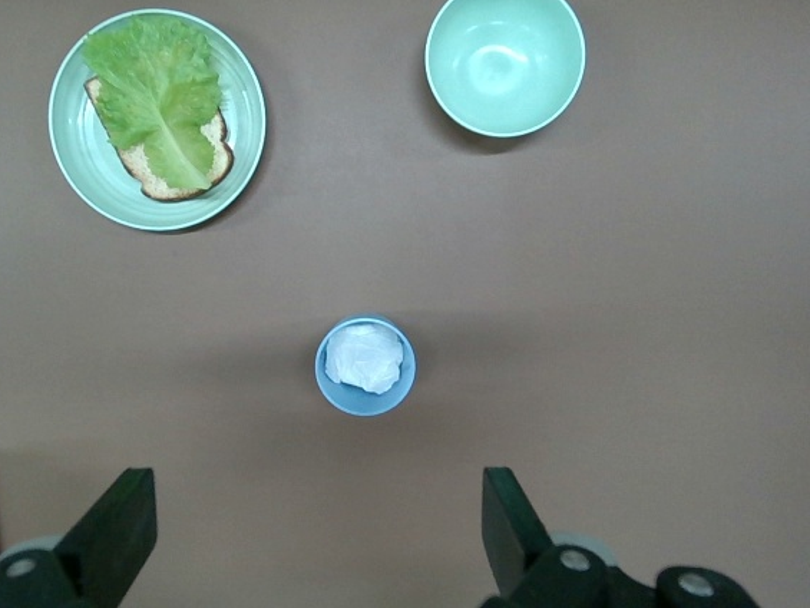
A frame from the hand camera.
- Looking at this frame, how far are the fingertips from the crumpled white wad seen at (364,357)? (Unit: mm)
- About 323 millimeters from the crumpled white wad seen at (364,357).
